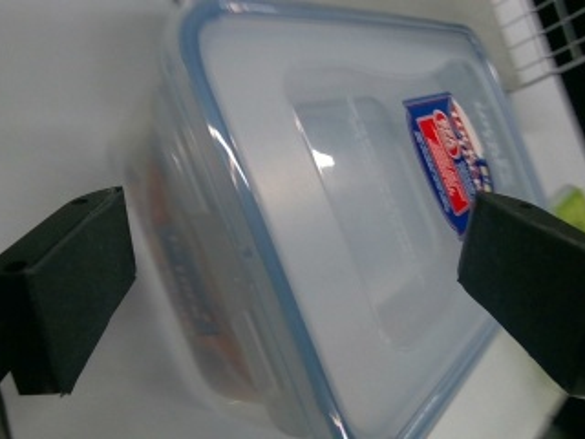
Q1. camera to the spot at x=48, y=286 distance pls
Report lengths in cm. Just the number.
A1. 6.4

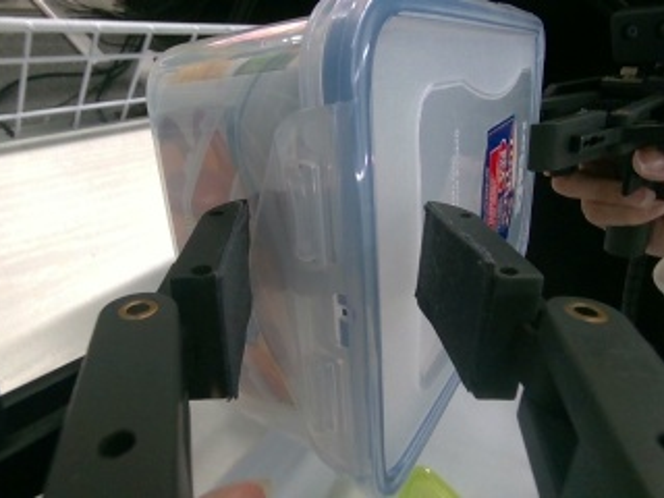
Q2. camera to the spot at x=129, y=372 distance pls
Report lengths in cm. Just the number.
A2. 6.2

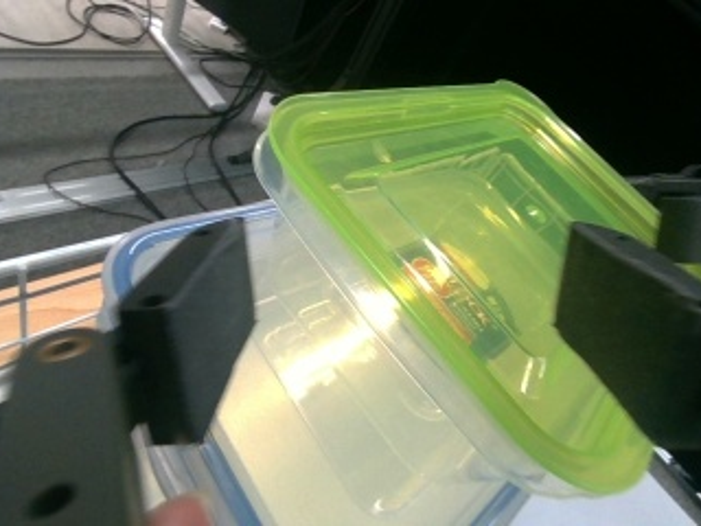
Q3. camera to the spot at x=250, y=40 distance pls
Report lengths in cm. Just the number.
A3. 191.5

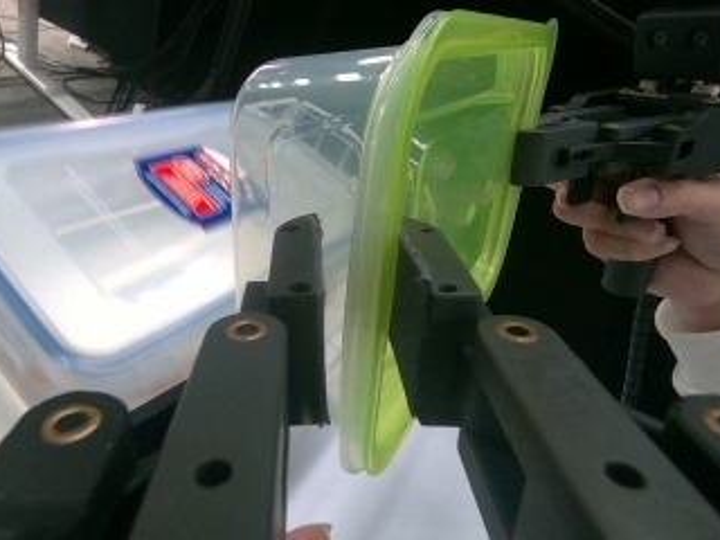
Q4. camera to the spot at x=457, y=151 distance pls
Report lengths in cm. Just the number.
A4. 19.4

